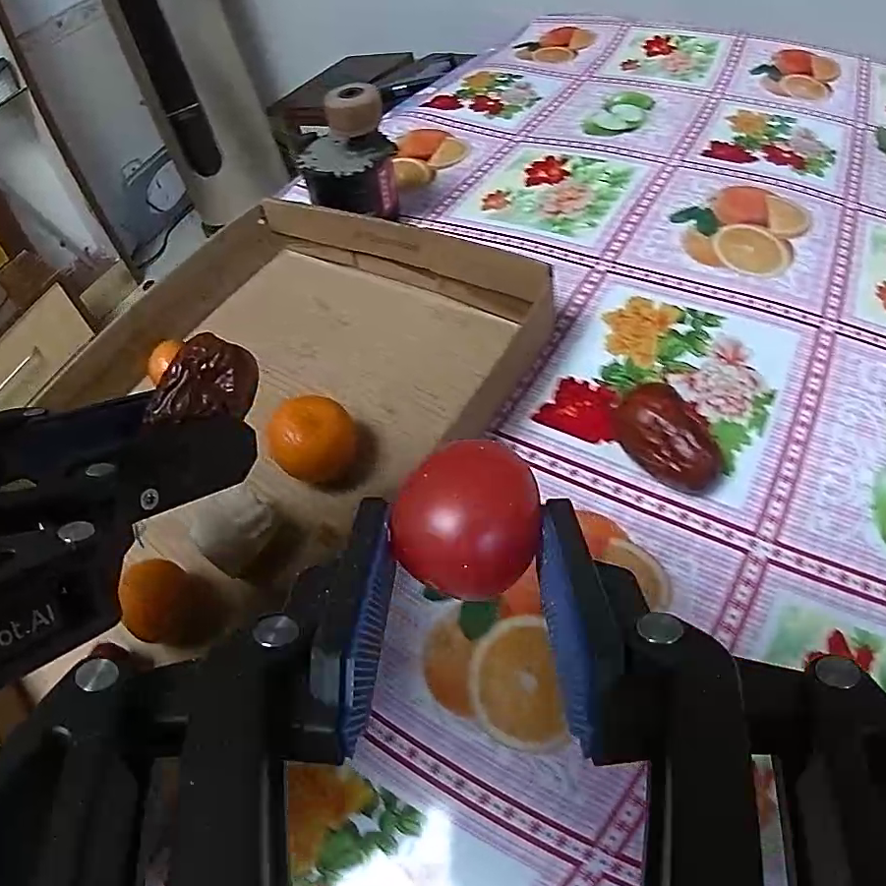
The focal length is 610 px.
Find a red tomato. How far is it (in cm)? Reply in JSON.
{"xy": [466, 517], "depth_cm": 10.7}
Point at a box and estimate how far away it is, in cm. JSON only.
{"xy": [427, 255], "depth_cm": 30.1}
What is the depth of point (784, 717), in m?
0.064
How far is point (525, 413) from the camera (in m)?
0.260
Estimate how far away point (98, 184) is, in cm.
179.0
